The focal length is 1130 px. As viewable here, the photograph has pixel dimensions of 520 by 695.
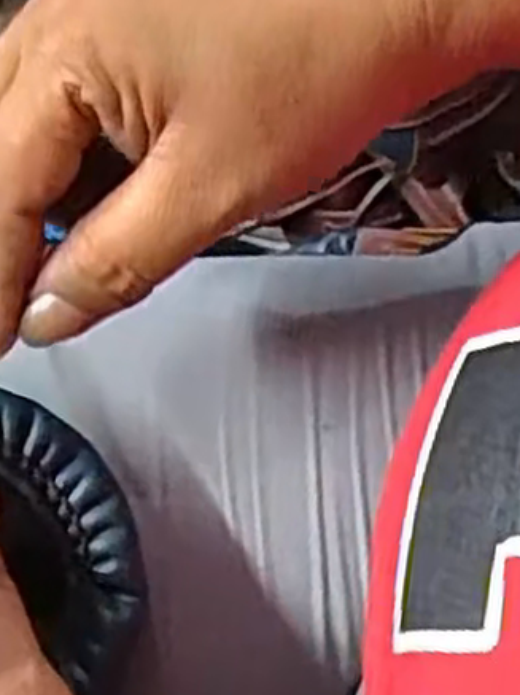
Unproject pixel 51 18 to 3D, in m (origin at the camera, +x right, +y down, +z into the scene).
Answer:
(-0.046, -0.072, 0.242)

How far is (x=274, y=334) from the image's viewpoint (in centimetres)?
32.1

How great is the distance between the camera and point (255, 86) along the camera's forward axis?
0.772 feet

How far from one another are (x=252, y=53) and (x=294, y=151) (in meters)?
0.024

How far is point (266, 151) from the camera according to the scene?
24.2 centimetres

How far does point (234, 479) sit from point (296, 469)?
17 mm

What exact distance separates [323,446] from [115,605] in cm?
7.2

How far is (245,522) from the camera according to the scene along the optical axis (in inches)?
12.10

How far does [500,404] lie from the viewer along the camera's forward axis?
236 millimetres

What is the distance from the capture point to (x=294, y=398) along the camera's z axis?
314 millimetres

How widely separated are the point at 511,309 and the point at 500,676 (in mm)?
87

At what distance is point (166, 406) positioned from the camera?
314 mm

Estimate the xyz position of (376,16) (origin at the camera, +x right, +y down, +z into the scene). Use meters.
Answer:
(0.025, -0.073, 0.246)

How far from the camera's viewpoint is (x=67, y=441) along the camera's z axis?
0.283 metres

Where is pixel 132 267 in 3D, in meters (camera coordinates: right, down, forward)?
(-0.028, -0.018, 0.251)

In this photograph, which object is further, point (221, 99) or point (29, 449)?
point (29, 449)

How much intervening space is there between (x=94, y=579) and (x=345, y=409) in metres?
0.083

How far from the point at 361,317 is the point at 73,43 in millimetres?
131

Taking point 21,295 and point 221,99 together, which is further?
point 21,295

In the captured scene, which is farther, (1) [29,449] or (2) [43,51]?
(1) [29,449]

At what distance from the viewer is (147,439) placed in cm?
31.0
